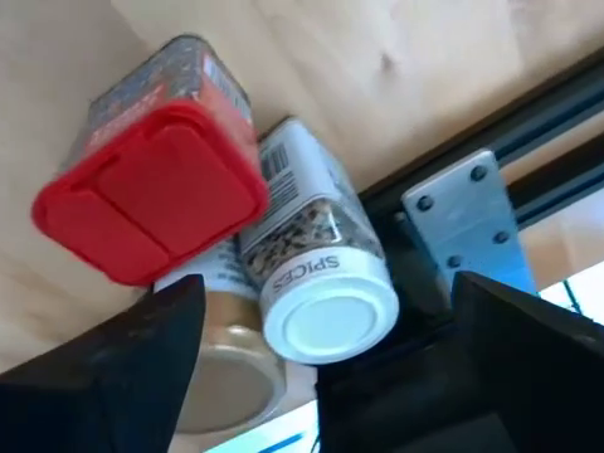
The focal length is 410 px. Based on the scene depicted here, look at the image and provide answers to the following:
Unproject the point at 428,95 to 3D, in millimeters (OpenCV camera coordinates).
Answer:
(63, -66, 206)

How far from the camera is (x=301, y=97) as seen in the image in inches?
7.75

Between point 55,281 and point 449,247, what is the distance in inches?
9.40

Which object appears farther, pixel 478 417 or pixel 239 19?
pixel 239 19

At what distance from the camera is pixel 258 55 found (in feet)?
0.596

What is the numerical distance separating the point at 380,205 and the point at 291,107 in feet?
0.236

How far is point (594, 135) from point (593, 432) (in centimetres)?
21.8

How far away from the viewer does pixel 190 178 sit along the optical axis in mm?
119

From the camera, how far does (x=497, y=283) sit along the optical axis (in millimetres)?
97

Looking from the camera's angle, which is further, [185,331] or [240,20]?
[240,20]

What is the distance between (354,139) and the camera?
0.706 ft

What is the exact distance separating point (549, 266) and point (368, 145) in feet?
0.597

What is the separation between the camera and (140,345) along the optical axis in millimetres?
69

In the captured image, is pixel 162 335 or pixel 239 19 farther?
pixel 239 19

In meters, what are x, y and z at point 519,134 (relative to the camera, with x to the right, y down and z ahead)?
(0.110, -0.047, 0.211)

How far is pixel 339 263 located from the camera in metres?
0.128

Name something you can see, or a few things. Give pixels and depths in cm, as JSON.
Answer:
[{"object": "tan-topped jar", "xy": [222, 359], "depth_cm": 13.3}, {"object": "red blocky jar", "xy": [150, 189], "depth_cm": 11.9}, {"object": "black frame rail", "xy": [541, 139], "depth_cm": 21.4}, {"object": "white-topped jar", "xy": [326, 302], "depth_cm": 12.8}]

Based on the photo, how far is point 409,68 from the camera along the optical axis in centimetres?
19.7
